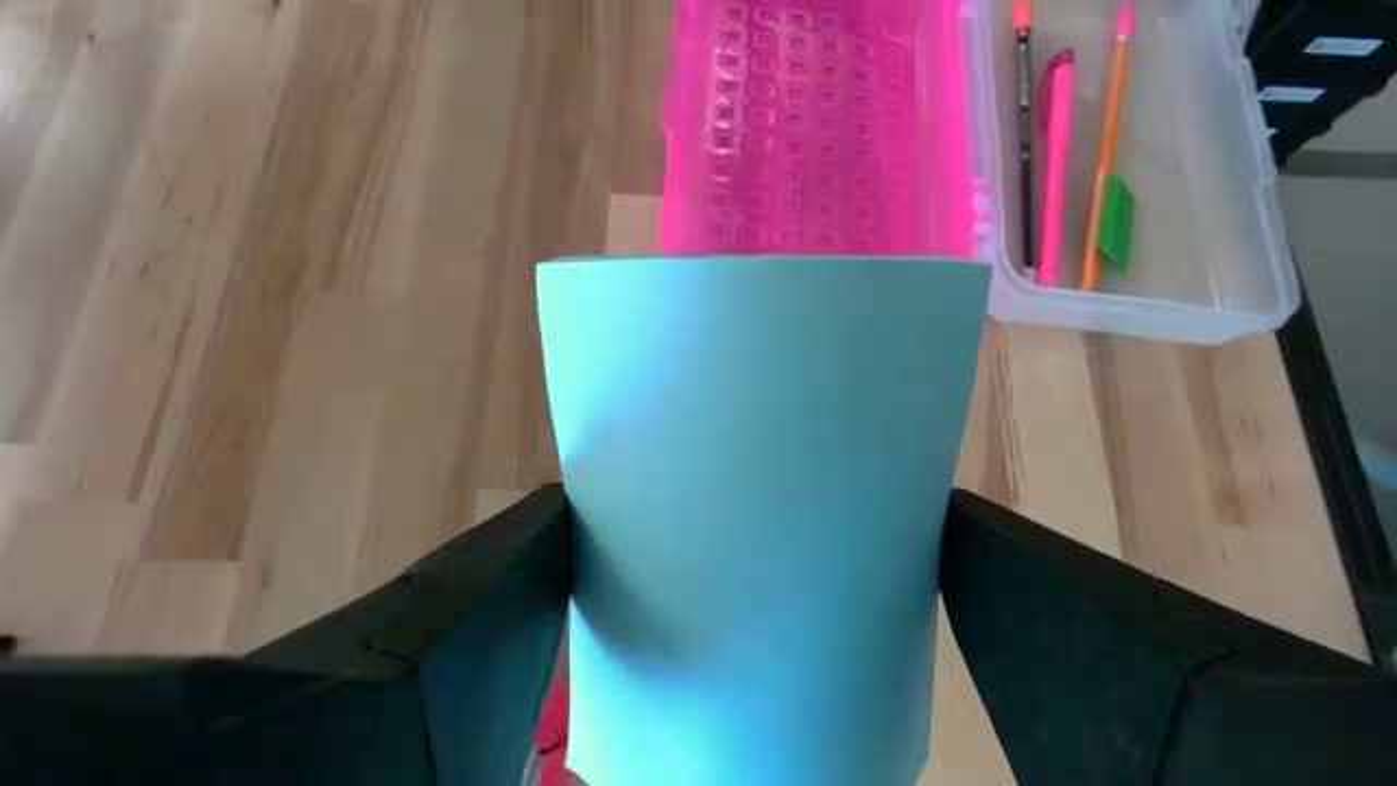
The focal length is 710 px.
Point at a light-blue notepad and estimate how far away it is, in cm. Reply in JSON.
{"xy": [765, 378], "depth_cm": 7.9}
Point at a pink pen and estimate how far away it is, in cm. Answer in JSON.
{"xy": [1059, 77], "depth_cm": 36.3}
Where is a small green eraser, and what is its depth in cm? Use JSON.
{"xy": [1118, 206], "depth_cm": 33.8}
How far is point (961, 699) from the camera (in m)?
0.273
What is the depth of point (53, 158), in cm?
33.4
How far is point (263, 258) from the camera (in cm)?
32.1
